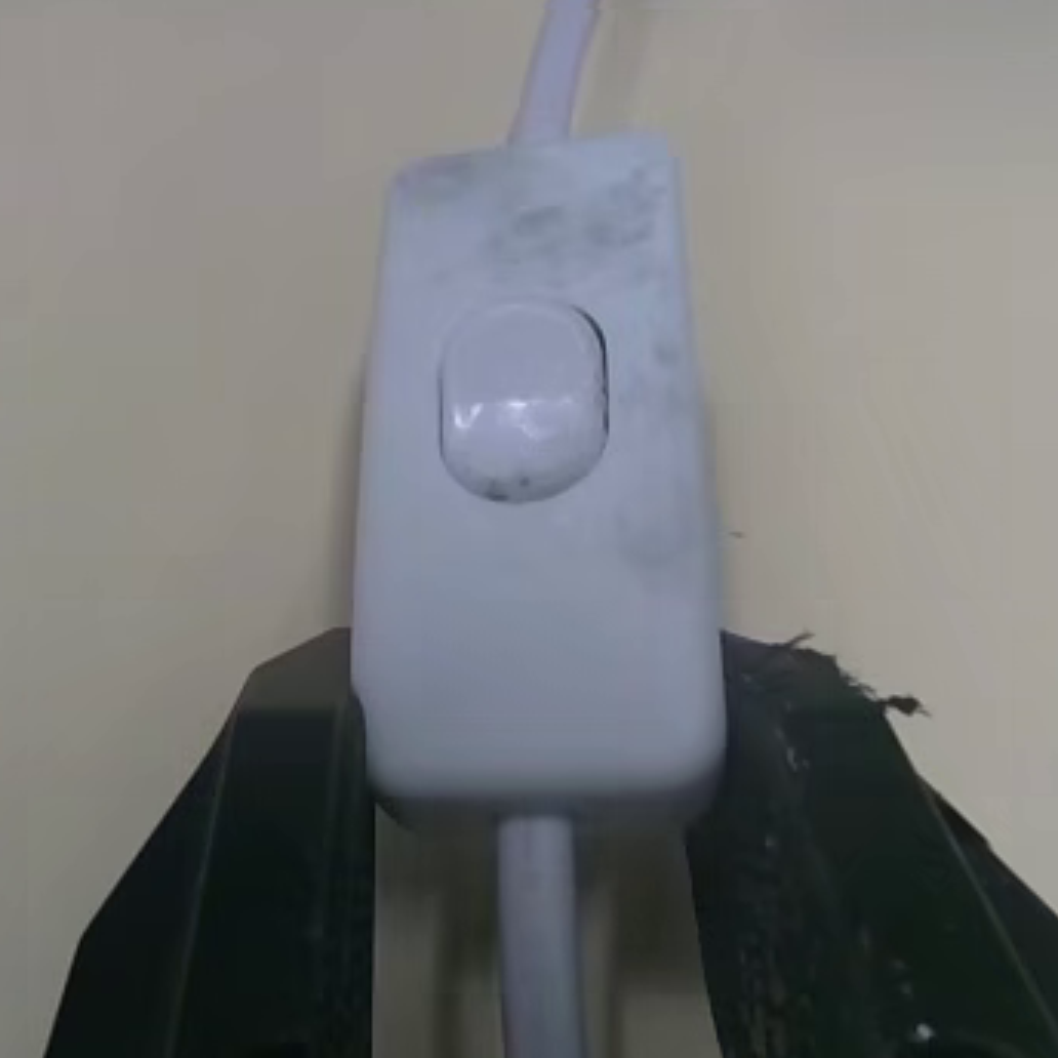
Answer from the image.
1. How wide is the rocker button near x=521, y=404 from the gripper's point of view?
Something like 1.2cm.
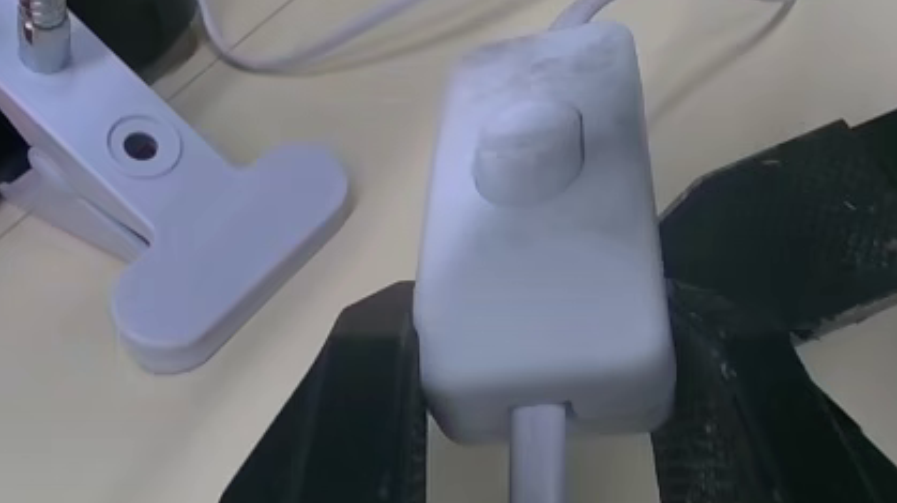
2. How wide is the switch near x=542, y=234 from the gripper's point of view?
Something like 2.6cm.
